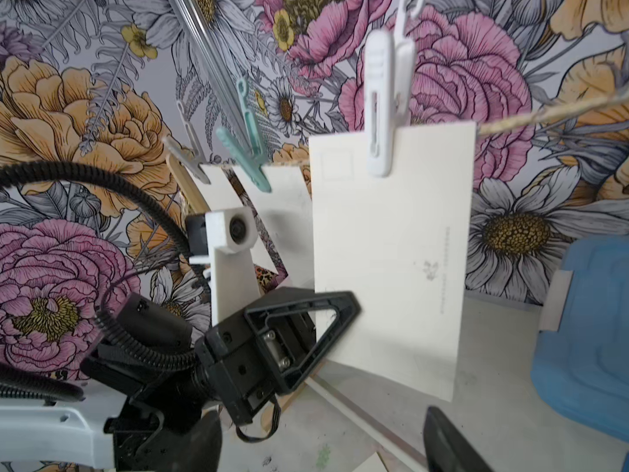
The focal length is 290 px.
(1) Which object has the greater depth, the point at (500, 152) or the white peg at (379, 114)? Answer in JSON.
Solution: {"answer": "point at (500, 152)"}
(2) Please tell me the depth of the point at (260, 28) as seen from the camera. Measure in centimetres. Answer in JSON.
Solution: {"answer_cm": 63.1}
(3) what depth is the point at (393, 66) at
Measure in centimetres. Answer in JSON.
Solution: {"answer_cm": 13.3}
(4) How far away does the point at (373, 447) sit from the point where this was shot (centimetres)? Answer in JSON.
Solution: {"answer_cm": 44.0}
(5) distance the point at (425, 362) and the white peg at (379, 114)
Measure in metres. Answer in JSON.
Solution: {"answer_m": 0.133}
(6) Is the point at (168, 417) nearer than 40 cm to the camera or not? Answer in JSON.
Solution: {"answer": true}
